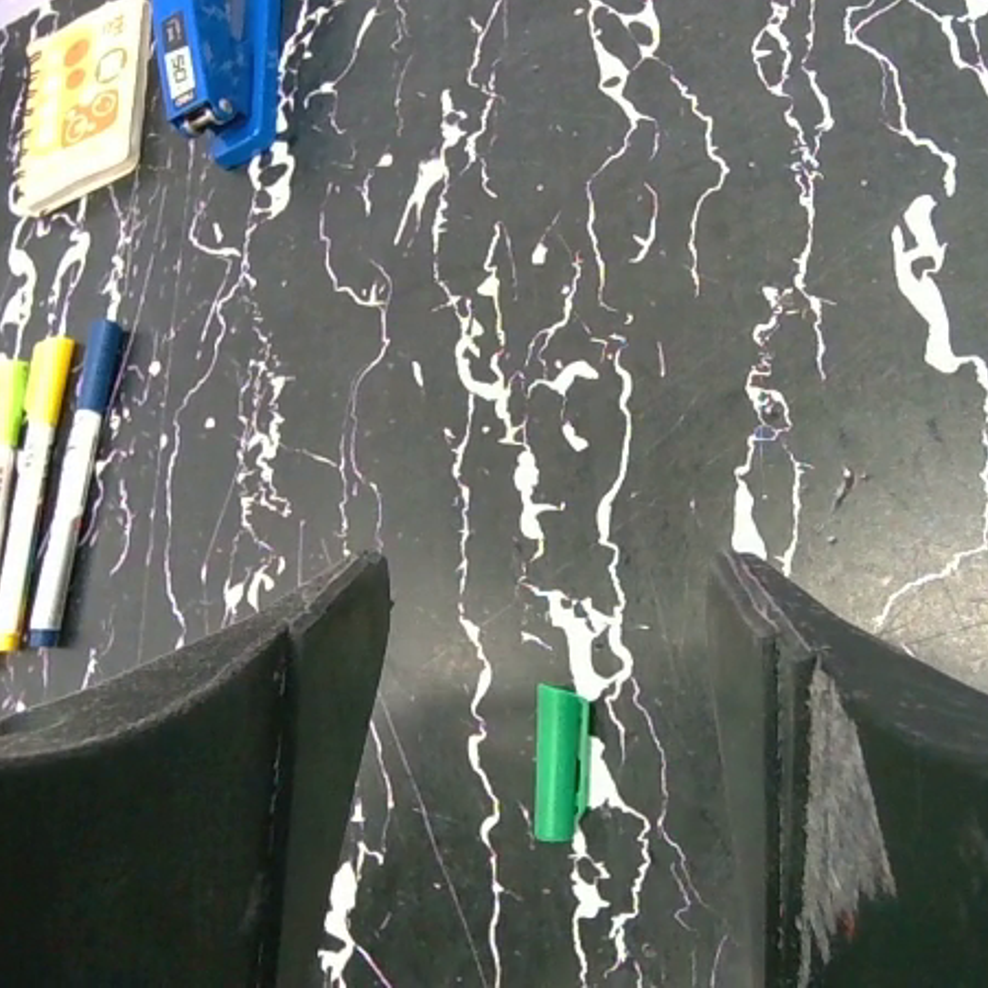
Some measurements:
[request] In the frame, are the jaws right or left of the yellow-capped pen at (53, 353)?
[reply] Right.
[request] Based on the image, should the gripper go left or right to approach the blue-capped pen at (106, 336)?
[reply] Left.
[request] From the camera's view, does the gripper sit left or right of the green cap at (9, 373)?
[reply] Right.
